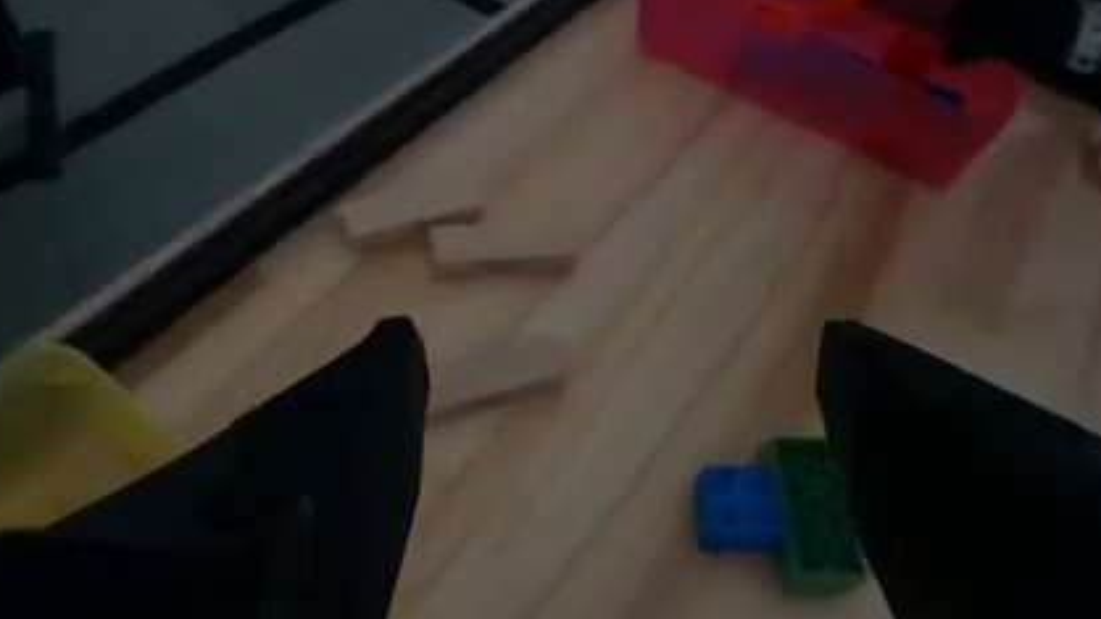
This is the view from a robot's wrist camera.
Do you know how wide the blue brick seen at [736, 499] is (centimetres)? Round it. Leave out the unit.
4
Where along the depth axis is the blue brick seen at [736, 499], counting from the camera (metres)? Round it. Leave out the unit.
0.37
